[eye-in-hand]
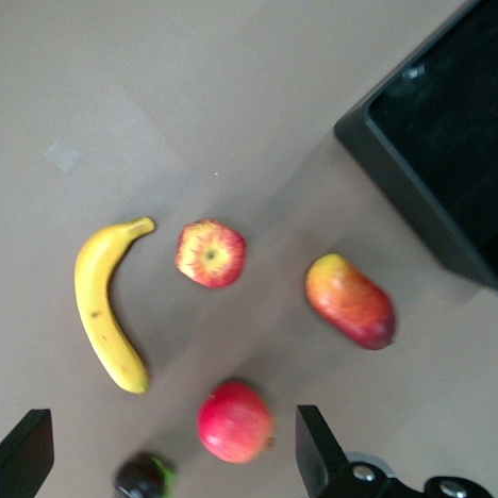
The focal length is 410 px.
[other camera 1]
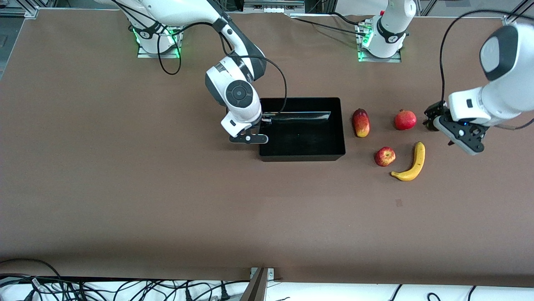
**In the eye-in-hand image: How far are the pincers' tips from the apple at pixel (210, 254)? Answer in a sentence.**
The gap between the jaw tips and the apple at pixel (210, 254) is about 23.7 centimeters.

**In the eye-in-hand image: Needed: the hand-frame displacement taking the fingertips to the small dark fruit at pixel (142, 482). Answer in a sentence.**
The fingertips will meet the small dark fruit at pixel (142, 482) after a gripper-frame move of 5.6 centimeters left, 19.9 centimeters down and 25.8 centimeters forward.

